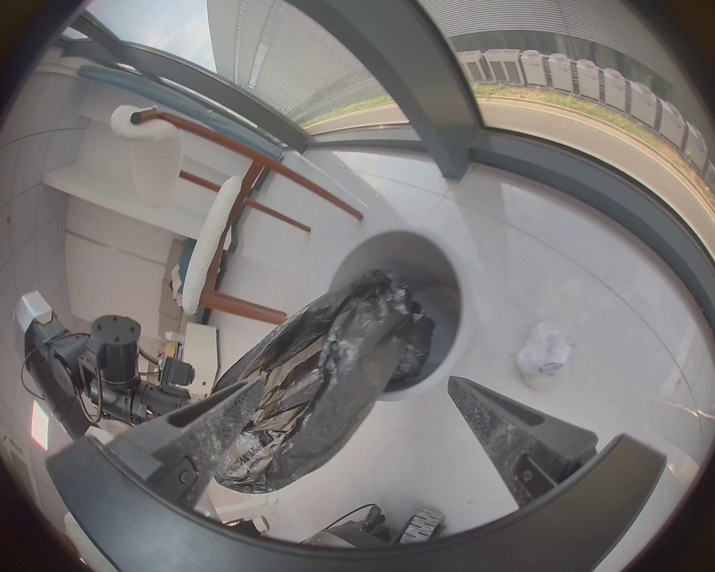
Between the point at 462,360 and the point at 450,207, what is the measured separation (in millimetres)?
376

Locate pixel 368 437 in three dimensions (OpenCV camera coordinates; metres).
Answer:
(0.032, 0.404, 0.438)

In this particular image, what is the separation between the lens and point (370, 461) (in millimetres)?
410

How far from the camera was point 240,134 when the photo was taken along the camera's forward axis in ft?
4.897

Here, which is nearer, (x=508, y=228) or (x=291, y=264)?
(x=508, y=228)

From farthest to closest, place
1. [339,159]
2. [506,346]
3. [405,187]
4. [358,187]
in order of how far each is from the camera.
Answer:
1. [339,159]
2. [358,187]
3. [405,187]
4. [506,346]

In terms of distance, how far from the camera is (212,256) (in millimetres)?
342

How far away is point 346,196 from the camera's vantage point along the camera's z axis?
0.782 m

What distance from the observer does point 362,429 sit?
1.500 feet

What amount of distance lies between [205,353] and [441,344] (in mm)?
2094

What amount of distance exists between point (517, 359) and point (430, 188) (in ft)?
1.595

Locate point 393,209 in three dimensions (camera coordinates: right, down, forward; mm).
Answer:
(117, -249, 585)

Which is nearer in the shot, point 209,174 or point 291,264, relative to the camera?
point 291,264

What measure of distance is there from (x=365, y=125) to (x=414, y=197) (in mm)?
560

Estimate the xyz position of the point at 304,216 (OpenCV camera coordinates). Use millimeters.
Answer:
(-287, -385, 1004)

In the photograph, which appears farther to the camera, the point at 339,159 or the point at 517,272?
the point at 339,159

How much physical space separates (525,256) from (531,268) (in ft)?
0.098

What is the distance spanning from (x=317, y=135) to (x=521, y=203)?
143.2 cm

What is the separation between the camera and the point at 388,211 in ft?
1.962

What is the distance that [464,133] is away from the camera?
1.161ft

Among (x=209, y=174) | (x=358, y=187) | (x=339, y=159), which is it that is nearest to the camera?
(x=358, y=187)

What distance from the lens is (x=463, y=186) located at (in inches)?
17.32

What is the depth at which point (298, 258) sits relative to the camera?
0.921m
